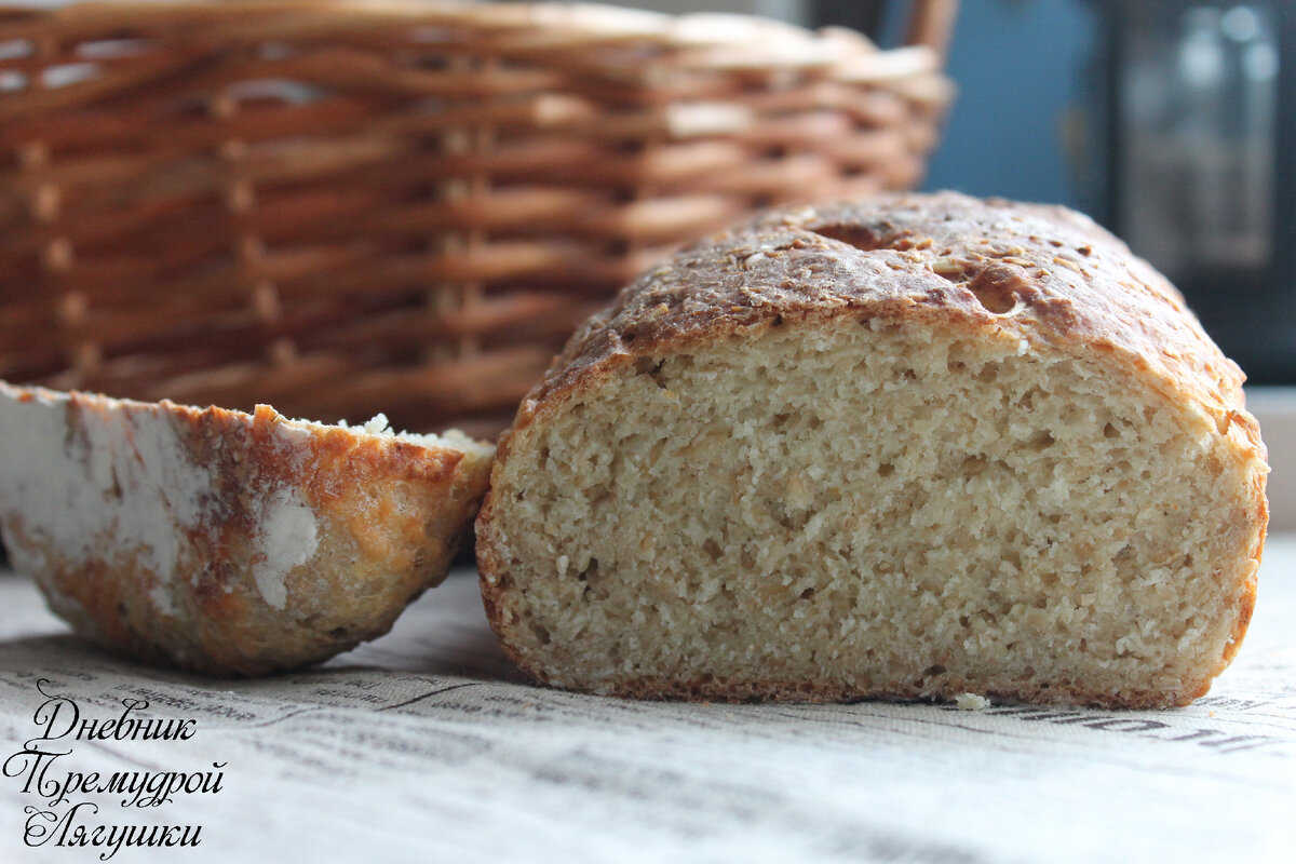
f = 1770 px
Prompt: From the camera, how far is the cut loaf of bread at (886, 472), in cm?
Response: The cut loaf of bread at (886, 472) lies at roughly 24.7 cm from the camera.

